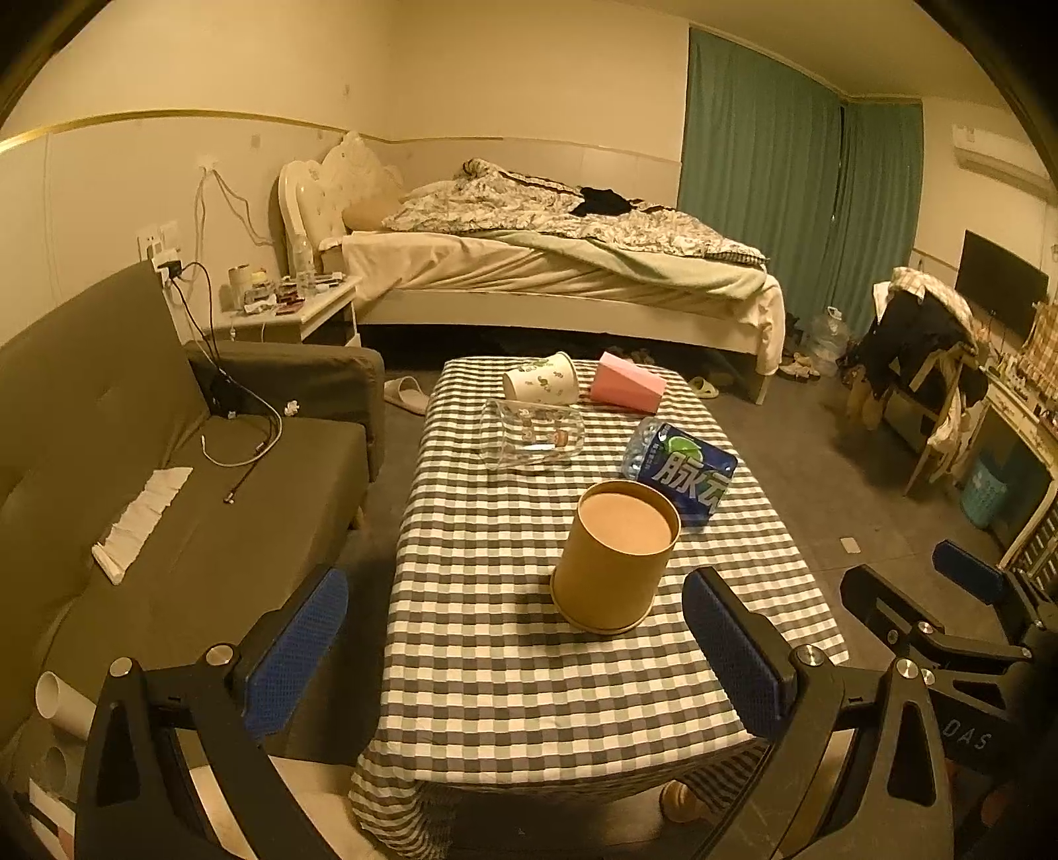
The white patterned cup at (541, 380) is approximately 6 cm in width.
In real life, the white patterned cup at (541, 380) is about 9 cm long.
The camera depth at the brown paper cup at (604, 586) is 26 cm.
